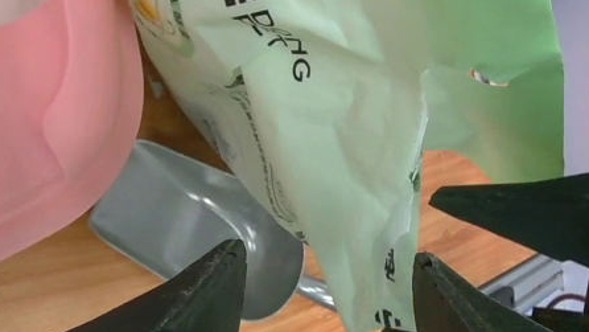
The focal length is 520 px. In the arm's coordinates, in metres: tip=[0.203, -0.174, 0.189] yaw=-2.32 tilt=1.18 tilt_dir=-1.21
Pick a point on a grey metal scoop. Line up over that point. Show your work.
Grey metal scoop: at (172, 205)
Where the gripper would land: (76, 247)
Gap right in the picture: about 0.049 m
Gap up in the picture: about 0.027 m
Picture right, in the arm's axes = (cos(yaw), sin(yaw)) = (cos(-2.32), sin(-2.32)) = (-0.681, -0.732)
Picture up, in the arm's axes = (-sin(yaw), cos(yaw)) = (0.732, -0.681)
Move = gap right * picture right + gap up * picture up = 0.049 * (-0.681, -0.732) + 0.027 * (0.732, -0.681) = (-0.014, -0.054) m
Goal = tip + move = (0.203, -0.174) + (-0.014, -0.054) = (0.189, -0.228) m
Distance to move = sqrt((-0.014)^2 + (-0.054)^2) = 0.056 m
Already lined up (within 0.02 m)? 0.056 >= 0.02, so no
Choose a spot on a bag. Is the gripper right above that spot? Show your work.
Bag: at (322, 13)
Where the gripper would land: (76, 247)
Gap right in the picture: about -0.004 m
Gap up in the picture: about 0.073 m
Picture right, in the arm's axes = (cos(yaw), sin(yaw)) = (cos(-2.32), sin(-2.32)) = (-0.681, -0.732)
Picture up, in the arm's axes = (-sin(yaw), cos(yaw)) = (0.732, -0.681)
Move = gap right * picture right + gap up * picture up = -0.004 * (-0.681, -0.732) + 0.073 * (0.732, -0.681) = (0.056, -0.047) m
Goal = tip + move = (0.203, -0.174) + (0.056, -0.047) = (0.259, -0.221) m
Distance to move = sqrt(0.056^2 + (-0.047)^2) = 0.073 m
Lined up (within 0.02 m)? 0.073 >= 0.02, so no
